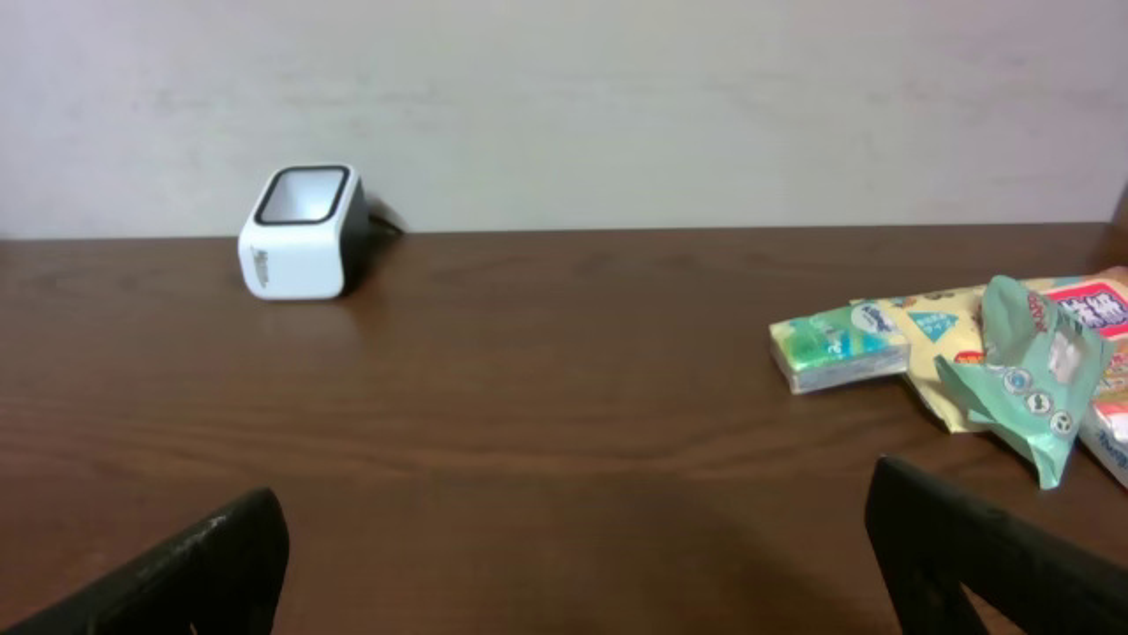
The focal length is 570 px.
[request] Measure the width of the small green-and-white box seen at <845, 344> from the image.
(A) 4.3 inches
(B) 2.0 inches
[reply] B
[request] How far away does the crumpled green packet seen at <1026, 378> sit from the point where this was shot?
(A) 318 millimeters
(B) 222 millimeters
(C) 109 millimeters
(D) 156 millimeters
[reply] A
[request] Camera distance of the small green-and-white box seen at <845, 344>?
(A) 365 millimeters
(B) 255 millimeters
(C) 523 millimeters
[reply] A
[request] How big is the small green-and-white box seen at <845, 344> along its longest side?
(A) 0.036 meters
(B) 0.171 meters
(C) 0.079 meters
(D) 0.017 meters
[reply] C
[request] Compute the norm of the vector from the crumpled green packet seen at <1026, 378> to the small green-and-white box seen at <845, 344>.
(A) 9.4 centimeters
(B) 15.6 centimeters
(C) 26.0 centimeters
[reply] A
